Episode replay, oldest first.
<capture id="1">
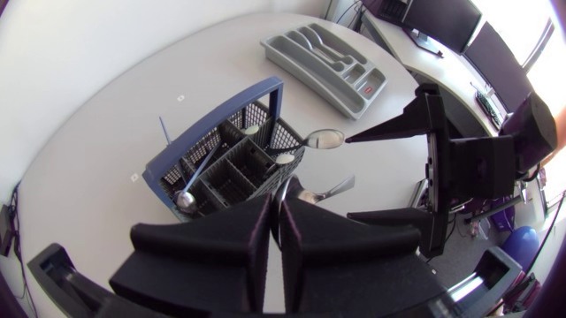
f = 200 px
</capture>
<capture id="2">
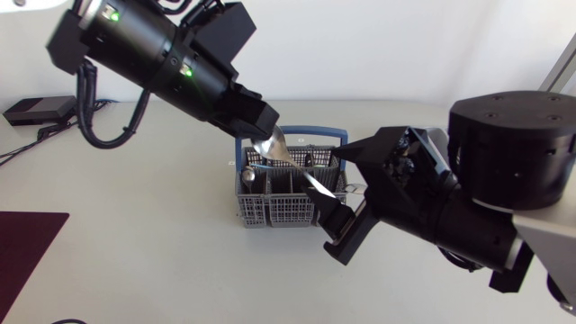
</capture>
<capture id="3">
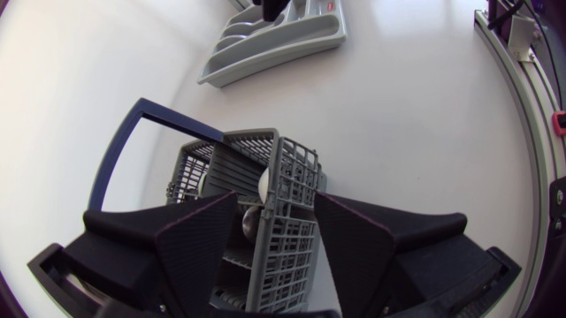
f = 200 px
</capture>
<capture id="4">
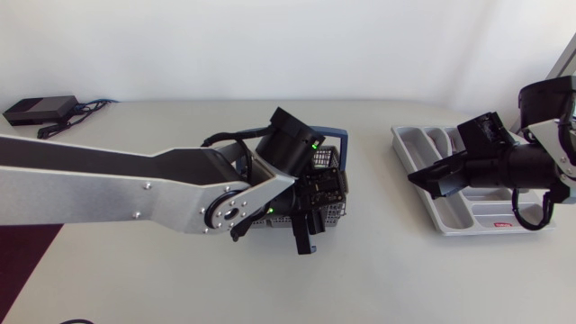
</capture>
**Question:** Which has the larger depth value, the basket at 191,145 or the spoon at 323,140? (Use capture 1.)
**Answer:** It would be the spoon.

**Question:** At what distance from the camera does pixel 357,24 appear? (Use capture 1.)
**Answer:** 47 in or so.

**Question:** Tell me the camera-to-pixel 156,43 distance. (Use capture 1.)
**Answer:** 21 in from the camera.

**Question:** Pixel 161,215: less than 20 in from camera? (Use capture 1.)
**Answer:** yes

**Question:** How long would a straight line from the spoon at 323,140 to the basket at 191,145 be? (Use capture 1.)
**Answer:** Around 7 in, point to point.

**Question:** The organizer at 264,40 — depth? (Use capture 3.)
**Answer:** Approximately 16 in.

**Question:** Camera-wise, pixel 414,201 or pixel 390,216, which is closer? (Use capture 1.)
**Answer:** Pixel 390,216, by the look of it.

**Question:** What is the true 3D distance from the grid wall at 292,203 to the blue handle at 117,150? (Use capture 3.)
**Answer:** approx 5 in

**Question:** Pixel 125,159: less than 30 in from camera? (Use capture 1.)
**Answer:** yes

